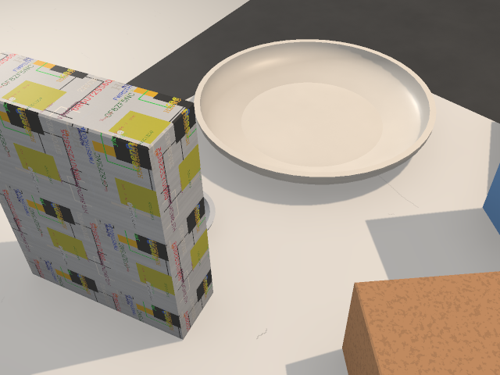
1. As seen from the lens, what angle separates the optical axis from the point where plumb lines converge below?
47°
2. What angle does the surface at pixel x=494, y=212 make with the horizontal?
90°
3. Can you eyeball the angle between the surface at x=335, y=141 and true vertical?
90°
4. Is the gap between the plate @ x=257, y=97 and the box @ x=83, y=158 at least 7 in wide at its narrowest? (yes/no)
no
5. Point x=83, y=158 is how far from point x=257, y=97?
10 in
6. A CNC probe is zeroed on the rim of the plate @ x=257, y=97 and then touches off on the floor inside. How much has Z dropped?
1 in
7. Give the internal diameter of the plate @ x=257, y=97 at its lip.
7 in
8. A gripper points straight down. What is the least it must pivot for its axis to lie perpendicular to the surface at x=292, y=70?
21°
